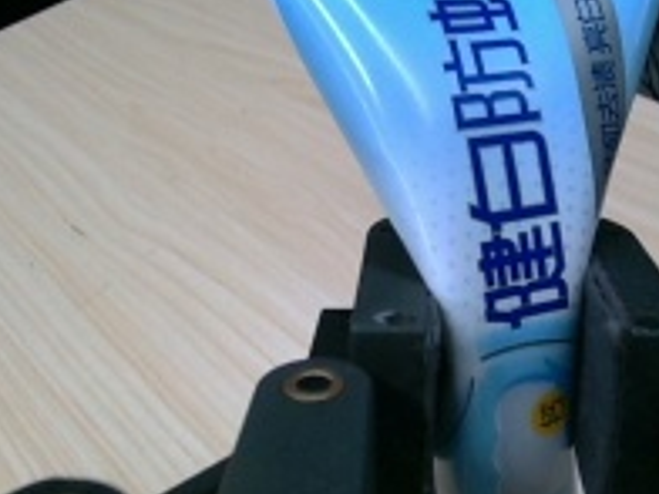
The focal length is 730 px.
(1) The spot at (132, 445) is further than the spot at (495, 220) by how much in mm?
Solution: The extra depth of the spot at (132, 445) over the spot at (495, 220) is 211 mm.
(2) How far away from the viewer does the spot at (105, 364) sit in mm?
Solution: From the viewpoint of this photo, the spot at (105, 364) is 319 mm away.
(3) From this vantage point, how far off is the spot at (485, 126) in mm?
Solution: The depth of the spot at (485, 126) is 80 mm.
(4) Please tell me the depth of the spot at (179, 189) as seen from the camera. Use mm.
Solution: The estimated depth of the spot at (179, 189) from the camera is 386 mm.
(5) How far into the scene is the spot at (566, 162), counting from the camera in mm?
Solution: In camera coordinates, the spot at (566, 162) has a depth of 80 mm.
(6) Give me the range from the camera to the spot at (31, 48). Use mm.
Solution: The distance from the camera to the spot at (31, 48) is 509 mm.
